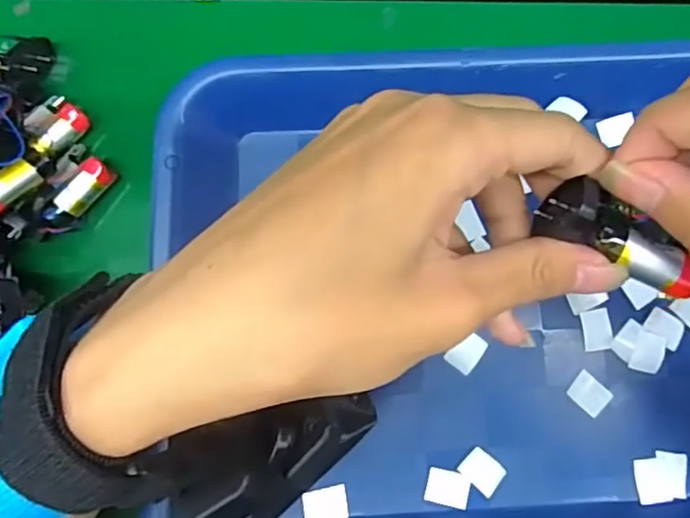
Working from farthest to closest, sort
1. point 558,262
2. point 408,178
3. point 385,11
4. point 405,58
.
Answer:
point 385,11, point 405,58, point 558,262, point 408,178

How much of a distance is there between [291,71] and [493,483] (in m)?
0.224

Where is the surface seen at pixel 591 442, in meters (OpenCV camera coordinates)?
(0.122, 0.091, 0.295)

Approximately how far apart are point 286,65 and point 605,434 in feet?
0.797

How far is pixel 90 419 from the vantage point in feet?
0.518

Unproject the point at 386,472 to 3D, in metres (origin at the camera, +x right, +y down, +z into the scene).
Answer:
(0.022, 0.103, 0.311)

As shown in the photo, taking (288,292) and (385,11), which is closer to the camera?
(288,292)

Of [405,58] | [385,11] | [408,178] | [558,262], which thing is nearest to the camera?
[408,178]

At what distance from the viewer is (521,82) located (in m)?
0.288

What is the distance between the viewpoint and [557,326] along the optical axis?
0.298m

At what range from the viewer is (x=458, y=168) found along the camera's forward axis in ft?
0.469

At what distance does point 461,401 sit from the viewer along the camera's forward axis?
307 millimetres

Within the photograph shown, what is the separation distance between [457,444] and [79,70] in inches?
11.35

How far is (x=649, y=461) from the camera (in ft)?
0.956

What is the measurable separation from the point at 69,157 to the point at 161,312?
0.707 ft

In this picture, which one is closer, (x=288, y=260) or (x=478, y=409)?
(x=288, y=260)

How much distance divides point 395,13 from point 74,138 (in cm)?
18.2

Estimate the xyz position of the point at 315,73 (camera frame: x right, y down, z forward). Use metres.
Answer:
(-0.014, -0.092, 0.299)

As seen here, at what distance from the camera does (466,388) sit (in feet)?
1.007

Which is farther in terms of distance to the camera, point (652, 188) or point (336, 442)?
point (336, 442)

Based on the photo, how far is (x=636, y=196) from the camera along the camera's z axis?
16.1 cm

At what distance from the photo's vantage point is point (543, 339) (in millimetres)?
299

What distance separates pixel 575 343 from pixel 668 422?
5.9cm
